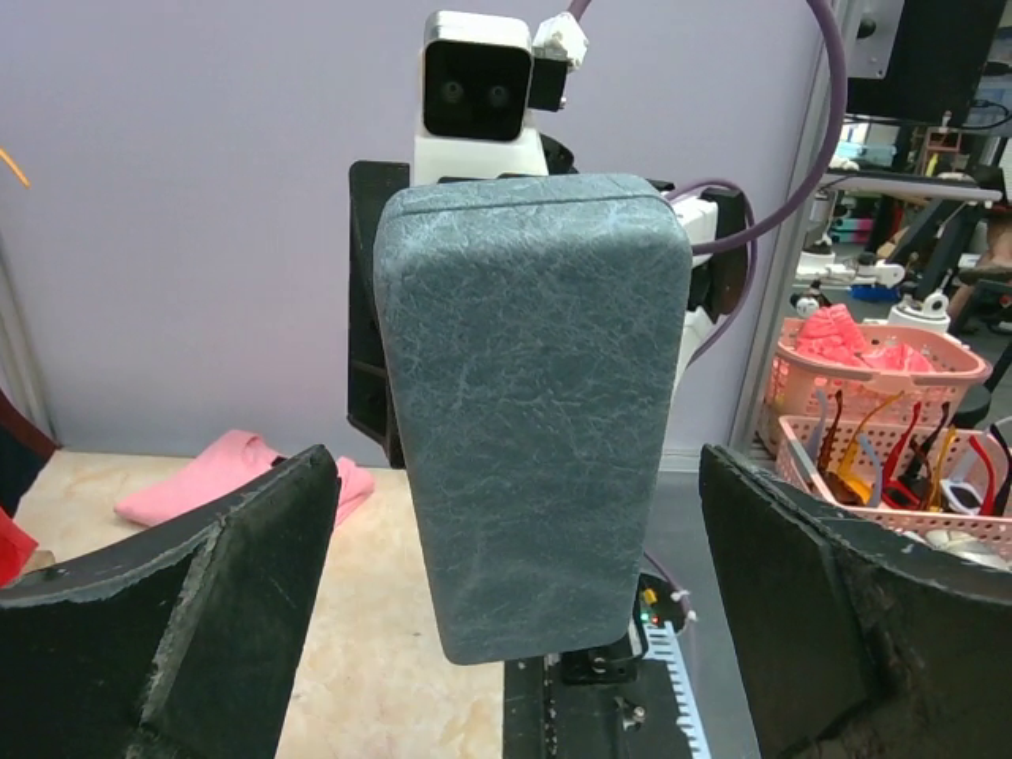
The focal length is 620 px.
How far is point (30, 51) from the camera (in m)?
0.701
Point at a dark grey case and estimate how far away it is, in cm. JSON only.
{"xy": [532, 296], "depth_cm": 12.5}
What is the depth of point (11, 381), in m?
0.852
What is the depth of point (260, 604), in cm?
10.6
